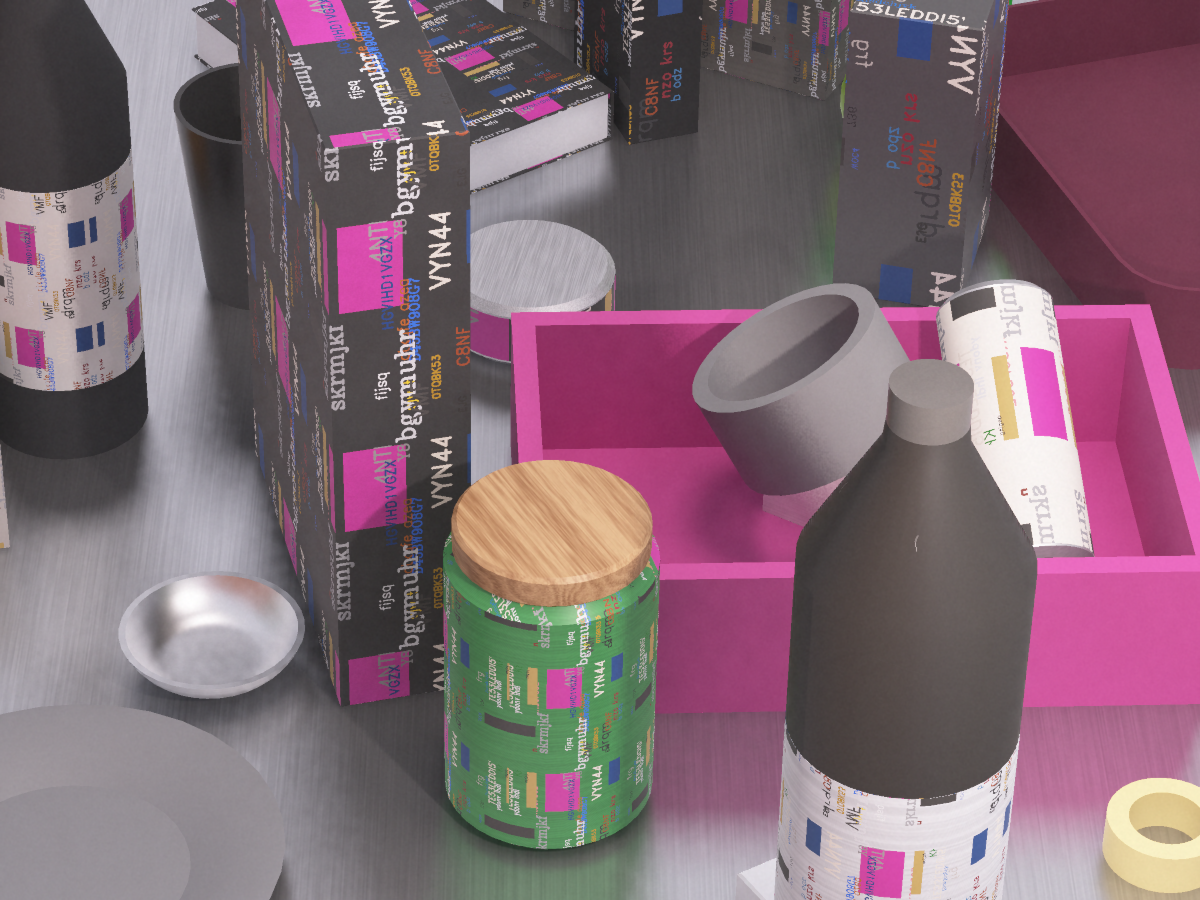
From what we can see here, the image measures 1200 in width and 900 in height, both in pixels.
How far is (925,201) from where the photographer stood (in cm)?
189.9

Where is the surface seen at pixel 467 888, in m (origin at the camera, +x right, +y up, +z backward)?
(-0.055, -0.181, -1.593)

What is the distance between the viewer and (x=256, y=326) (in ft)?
5.786

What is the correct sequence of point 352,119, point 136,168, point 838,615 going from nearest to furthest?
point 838,615
point 352,119
point 136,168

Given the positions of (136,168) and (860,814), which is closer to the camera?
(860,814)

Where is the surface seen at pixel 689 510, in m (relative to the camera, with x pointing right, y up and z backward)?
(0.042, -0.028, -1.794)

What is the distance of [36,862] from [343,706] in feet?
0.529

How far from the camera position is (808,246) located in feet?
6.489

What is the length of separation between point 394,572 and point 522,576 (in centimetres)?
13.3

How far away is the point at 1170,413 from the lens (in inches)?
68.52

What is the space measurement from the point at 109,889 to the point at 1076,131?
2.467 ft

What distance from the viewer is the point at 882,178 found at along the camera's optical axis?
1897 mm

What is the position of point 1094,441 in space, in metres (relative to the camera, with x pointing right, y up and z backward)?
(0.237, 0.004, -1.843)

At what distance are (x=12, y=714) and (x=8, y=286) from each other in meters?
0.222

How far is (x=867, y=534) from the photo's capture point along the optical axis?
136.6 centimetres

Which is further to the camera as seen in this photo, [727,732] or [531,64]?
[531,64]

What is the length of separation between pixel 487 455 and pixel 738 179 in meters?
0.275

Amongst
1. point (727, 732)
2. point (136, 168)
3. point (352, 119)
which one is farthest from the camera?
point (136, 168)

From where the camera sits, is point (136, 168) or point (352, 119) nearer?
point (352, 119)

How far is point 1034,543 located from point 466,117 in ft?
1.588

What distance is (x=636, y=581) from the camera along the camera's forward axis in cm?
154.8

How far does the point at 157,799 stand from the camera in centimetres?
162.5

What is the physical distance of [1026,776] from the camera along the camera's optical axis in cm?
165.4
